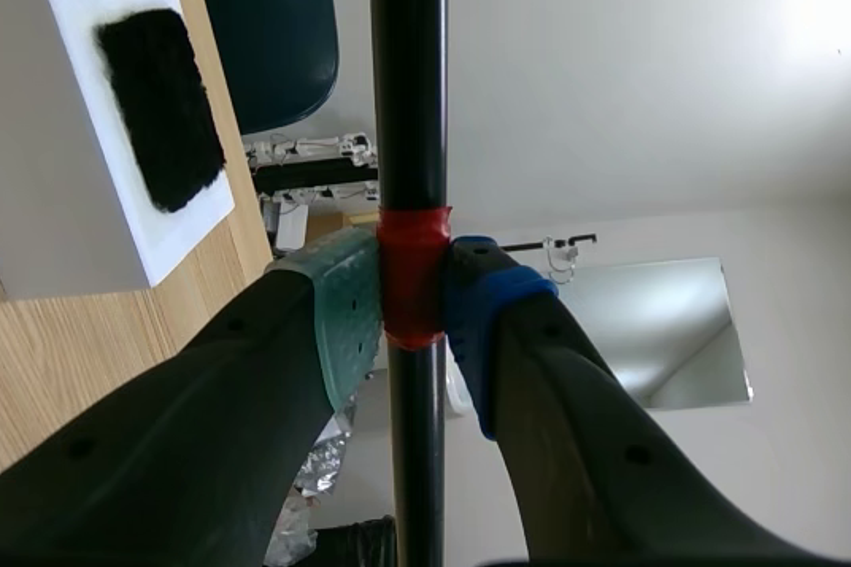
### Does the fur at [159, 107] have a width larger than 6.9 centimeters? Write 1 for yes and 0 for no.
0

### The fur at [159, 107], length end to end?
Approx. 9.2 centimeters.

### At what distance from the camera does the fur at [159, 107] appear?
Approx. 30.0 centimeters.

